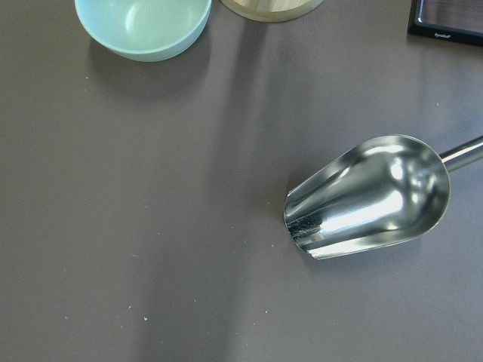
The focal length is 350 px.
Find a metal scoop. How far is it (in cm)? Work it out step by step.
Position in the image: (370, 196)
Edges: (283, 213), (449, 177)
Size in the image = √((449 - 283)² + (213 - 177)²) = 170 px
True size ≈ 15.4 cm
Distance from the camera = focal length × true size / size in the image = 350 × 15.4 / 170 = 31.7 cm
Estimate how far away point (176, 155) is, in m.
0.365
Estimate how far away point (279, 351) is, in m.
0.333
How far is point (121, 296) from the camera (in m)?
0.347
